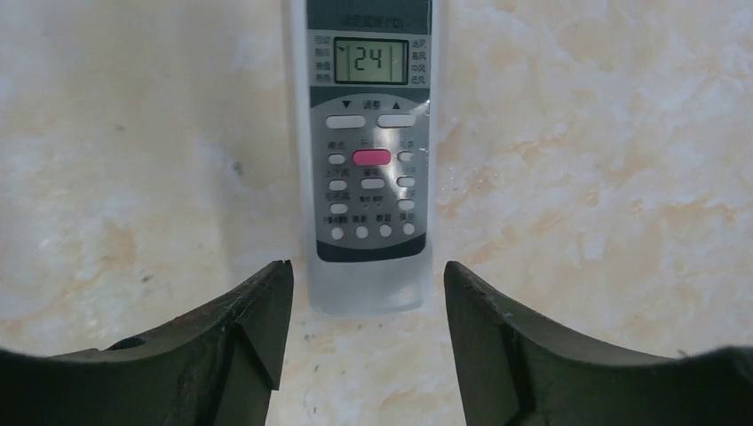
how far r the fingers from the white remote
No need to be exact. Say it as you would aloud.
eight centimetres
